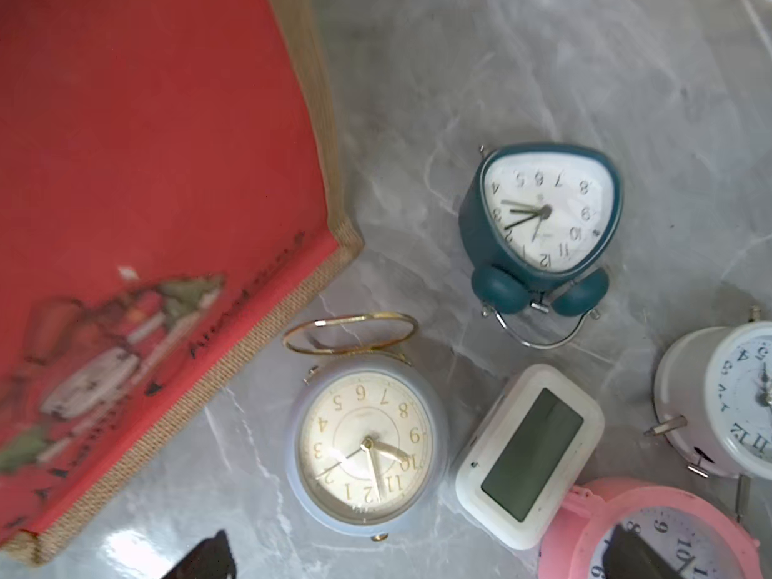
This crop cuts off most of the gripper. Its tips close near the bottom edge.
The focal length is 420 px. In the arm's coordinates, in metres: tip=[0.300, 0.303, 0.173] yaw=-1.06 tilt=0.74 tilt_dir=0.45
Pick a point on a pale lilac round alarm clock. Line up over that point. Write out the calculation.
Pale lilac round alarm clock: at (366, 448)
Going straight down, the gripper lands at: (396, 501)
Error right in the picture ≈ -0.016 m
Error up in the picture ≈ 0.024 m
Picture right, in the arm's axes = (cos(yaw), sin(yaw)) = (cos(-1.06), sin(-1.06)) = (0.489, -0.872)
Picture up, in the arm's axes = (-sin(yaw), cos(yaw)) = (0.872, 0.489)
Move = error right × picture right + error up × picture up = -0.016 × (0.489, -0.872) + 0.024 × (0.872, 0.489) = (0.013, 0.026) m
New position = tip + move = (0.300, 0.303) + (0.013, 0.026) = (0.313, 0.329) m
Distance to move = √(0.013² + 0.026²) = 0.029 m
Lined up before moving (within 0.02 m)? 0.029 ≥ 0.02, so no
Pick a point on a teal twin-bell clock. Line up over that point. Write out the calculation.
Teal twin-bell clock: at (541, 218)
Going straight down, the gripper lands at: (396, 501)
Error right in the picture ≈ 0.083 m
Error up in the picture ≈ 0.146 m
Picture right, in the arm's axes = (cos(yaw), sin(yaw)) = (cos(-1.06), sin(-1.06)) = (0.489, -0.872)
Picture up, in the arm's axes = (-sin(yaw), cos(yaw)) = (0.872, 0.489)
Move = error right × picture right + error up × picture up = 0.083 × (0.489, -0.872) + 0.146 × (0.872, 0.489) = (0.168, -0.001) m
New position = tip + move = (0.300, 0.303) + (0.168, -0.001) = (0.468, 0.302) m
Distance to move = √(0.168² + (-0.001)²) = 0.168 m
Lined up before moving (within 0.02 m)? 0.168 ≥ 0.02, so no
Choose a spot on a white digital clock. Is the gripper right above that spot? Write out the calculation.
White digital clock: at (527, 456)
Going straight down, the gripper lands at: (396, 501)
Error right in the picture ≈ 0.071 m
Error up in the picture ≈ 0.021 m
Picture right, in the arm's axes = (cos(yaw), sin(yaw)) = (cos(-1.06), sin(-1.06)) = (0.489, -0.872)
Picture up, in the arm's axes = (-sin(yaw), cos(yaw)) = (0.872, 0.489)
Move = error right × picture right + error up × picture up = 0.071 × (0.489, -0.872) + 0.021 × (0.872, 0.489) = (0.053, -0.052) m
New position = tip + move = (0.300, 0.303) + (0.053, -0.052) = (0.353, 0.251) m
Distance to move = √(0.053² + (-0.052)²) = 0.074 m
Lined up (within 0.02 m)? 0.074 ≥ 0.02, so no
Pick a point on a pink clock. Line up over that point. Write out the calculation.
Pink clock: at (564, 552)
Going straight down, the gripper lands at: (396, 501)
Error right in the picture ≈ 0.088 m
Error up in the picture ≈ -0.024 m
Picture right, in the arm's axes = (cos(yaw), sin(yaw)) = (cos(-1.06), sin(-1.06)) = (0.489, -0.872)
Picture up, in the arm's axes = (-sin(yaw), cos(yaw)) = (0.872, 0.489)
Move = error right × picture right + error up × picture up = 0.088 × (0.489, -0.872) + (-0.024) × (0.872, 0.489) = (0.022, -0.088) m
New position = tip + move = (0.300, 0.303) + (0.022, -0.088) = (0.322, 0.215) m
Distance to move = √(0.022² + (-0.088)²) = 0.091 m
Lined up before moving (within 0.02 m)? 0.091 ≥ 0.02, so no
